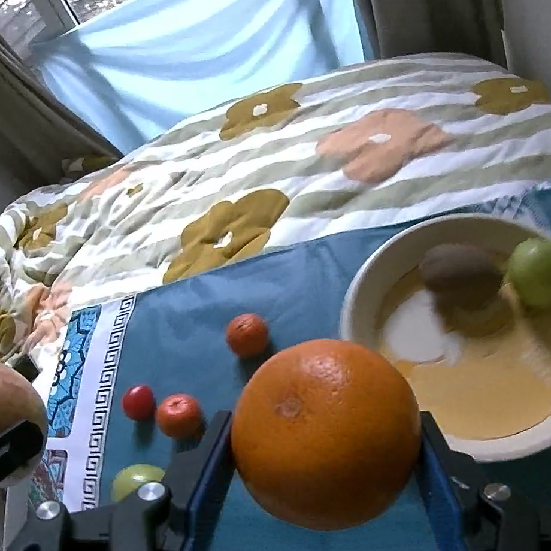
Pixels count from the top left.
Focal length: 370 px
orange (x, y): (326, 433)
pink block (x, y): not in the image
